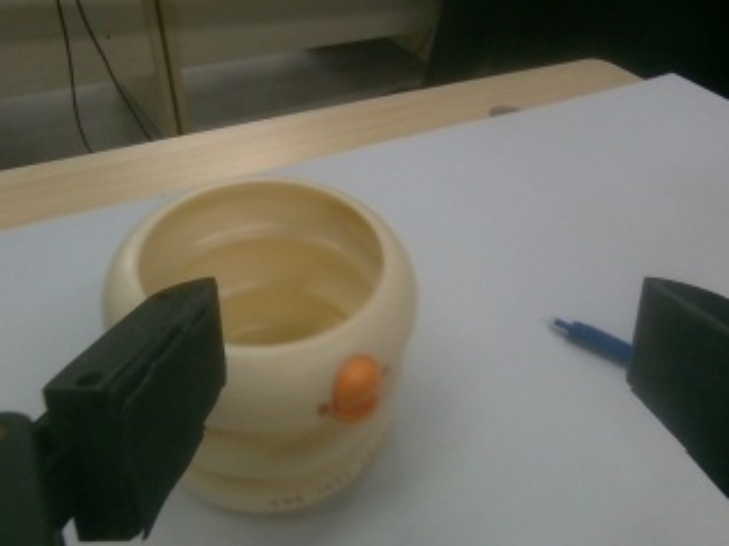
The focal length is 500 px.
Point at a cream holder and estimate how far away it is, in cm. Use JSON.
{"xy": [299, 253], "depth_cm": 21.1}
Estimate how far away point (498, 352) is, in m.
0.270
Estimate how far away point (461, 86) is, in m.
0.551
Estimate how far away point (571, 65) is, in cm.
63.1
